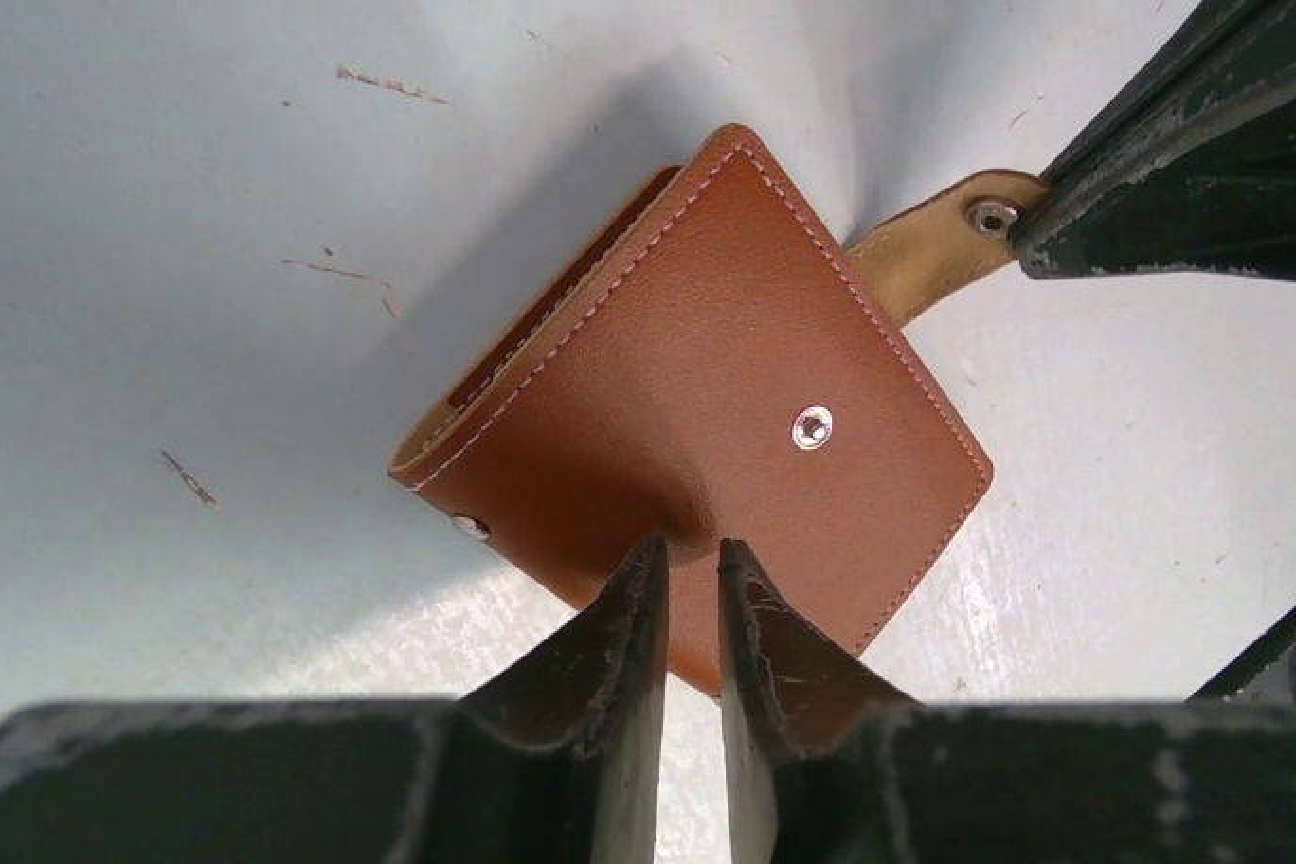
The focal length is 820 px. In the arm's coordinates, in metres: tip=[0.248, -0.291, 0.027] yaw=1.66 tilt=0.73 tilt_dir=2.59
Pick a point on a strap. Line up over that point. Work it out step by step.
Strap: pixel (938, 247)
Spot straight below the gripper: (647, 519)
Offset right in the image ~ 0.054 m
Offset up in the image ~ 0.052 m
Image right, in the arm's axes = (cos(yaw), sin(yaw)) = (cos(1.66), sin(1.66)) = (-0.089, 0.996)
Image up, in the arm's axes = (-sin(yaw), cos(yaw)) = (-0.996, -0.089)
Move = offset right * image right + offset up * image up = 0.054 * (-0.089, 0.996) + 0.052 * (-0.996, -0.089) = (-0.057, 0.049) m
Goal = tip + move = (0.248, -0.291) + (-0.057, 0.049) = (0.191, -0.242) m
Distance to move = sqrt((-0.057)**2 + 0.049**2) = 0.075 m
Lined up already (within 0.02 m)? 0.075 >= 0.02, so no
